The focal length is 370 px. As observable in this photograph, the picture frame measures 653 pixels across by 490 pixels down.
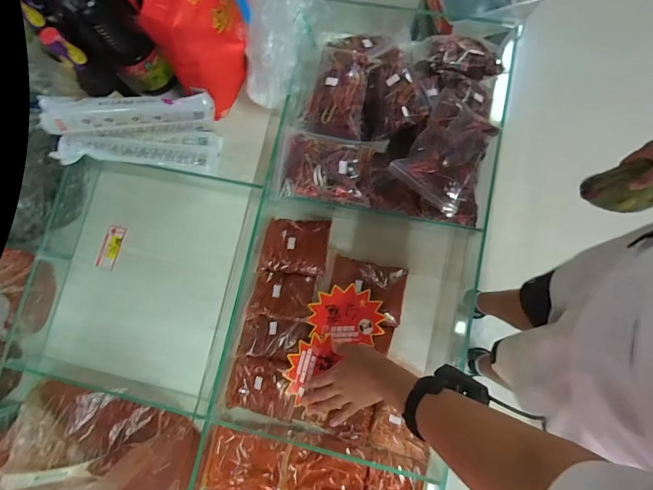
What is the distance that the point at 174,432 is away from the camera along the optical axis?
65.3 centimetres

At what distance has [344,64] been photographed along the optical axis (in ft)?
2.211

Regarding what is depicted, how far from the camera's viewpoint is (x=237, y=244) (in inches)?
30.23

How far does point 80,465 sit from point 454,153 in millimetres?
813

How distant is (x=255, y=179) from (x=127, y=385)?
47.0 centimetres

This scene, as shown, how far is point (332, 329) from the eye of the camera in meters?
0.675

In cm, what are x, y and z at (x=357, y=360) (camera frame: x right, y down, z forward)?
(4.7, 17.6, 56.5)

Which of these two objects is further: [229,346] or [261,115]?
[261,115]

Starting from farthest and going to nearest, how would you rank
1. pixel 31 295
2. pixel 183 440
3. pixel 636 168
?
1. pixel 31 295
2. pixel 183 440
3. pixel 636 168

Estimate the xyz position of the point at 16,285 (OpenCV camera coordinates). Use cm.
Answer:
(-60.6, 7.9, 72.4)

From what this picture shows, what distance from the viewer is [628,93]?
181.7 cm

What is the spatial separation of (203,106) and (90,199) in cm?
33.2

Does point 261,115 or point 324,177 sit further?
point 261,115

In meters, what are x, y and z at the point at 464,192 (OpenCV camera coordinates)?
(0.245, -0.094, 0.658)

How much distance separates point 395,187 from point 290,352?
1.168 ft

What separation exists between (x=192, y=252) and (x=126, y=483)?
40.8 cm

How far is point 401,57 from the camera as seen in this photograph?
68.1cm

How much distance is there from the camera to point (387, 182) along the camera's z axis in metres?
0.675

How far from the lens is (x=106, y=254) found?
2.517 feet

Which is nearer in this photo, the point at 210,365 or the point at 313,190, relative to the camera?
the point at 313,190

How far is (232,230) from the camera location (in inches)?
30.72

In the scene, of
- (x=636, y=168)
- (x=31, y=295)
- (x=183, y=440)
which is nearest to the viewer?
(x=636, y=168)

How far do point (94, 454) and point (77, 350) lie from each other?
0.670ft
